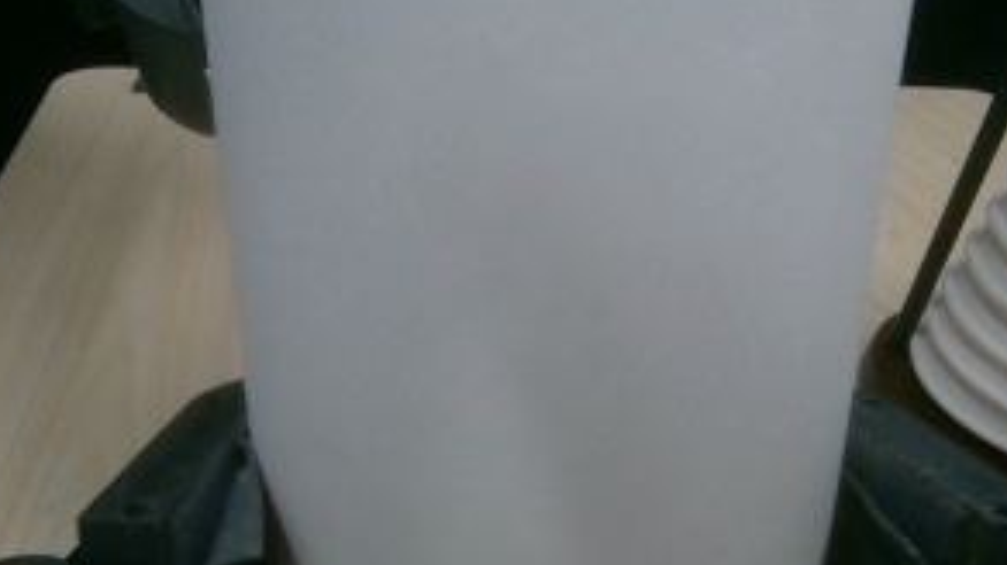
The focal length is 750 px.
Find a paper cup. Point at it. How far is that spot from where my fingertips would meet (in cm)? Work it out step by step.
Where the fingertips would meet: at (523, 416), depth ≈ 11.2 cm
Paper cup: at (546, 356), depth ≈ 5.7 cm
Forward = object depth − fingertip depth = 5.7 − 11.2 = -5.5 cm
Right of the fingertips ≈ -0.3 cm
Down from the fingertips ≈ -0.8 cm
Total distance = √(forward² + right² + down²) = √((-5.5)² + (-0.3)² + (-0.8)²) = 5.6 cm
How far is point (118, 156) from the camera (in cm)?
33.1
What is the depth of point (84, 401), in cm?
22.1
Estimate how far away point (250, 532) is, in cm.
7.2
